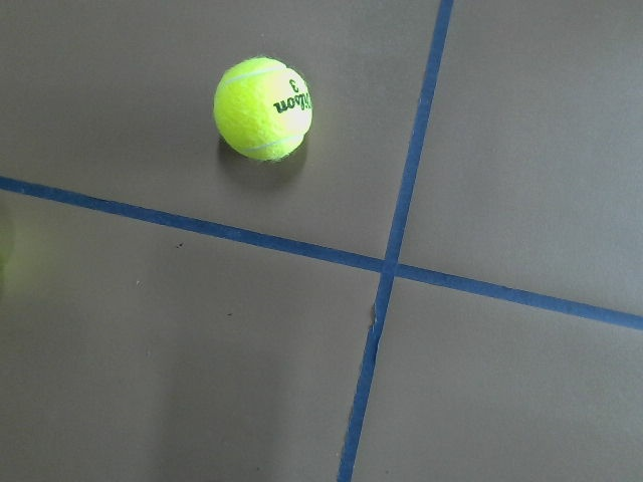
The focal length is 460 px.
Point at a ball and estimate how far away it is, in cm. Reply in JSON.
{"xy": [262, 112], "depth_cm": 29.7}
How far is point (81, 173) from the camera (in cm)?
36.1
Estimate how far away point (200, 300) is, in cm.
35.3
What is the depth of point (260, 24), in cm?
36.6
